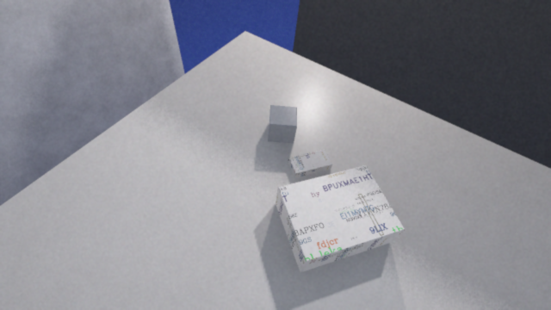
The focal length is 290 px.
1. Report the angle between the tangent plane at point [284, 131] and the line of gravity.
about 0 degrees
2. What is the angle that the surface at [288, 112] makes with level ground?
about 0 degrees
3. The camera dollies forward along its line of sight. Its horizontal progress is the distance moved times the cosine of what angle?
about 54 degrees
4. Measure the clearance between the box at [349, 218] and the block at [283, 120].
about 10.0 centimetres
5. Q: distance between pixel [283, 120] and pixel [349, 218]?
about 18.8 centimetres
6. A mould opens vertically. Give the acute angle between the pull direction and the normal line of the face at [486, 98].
about 90 degrees
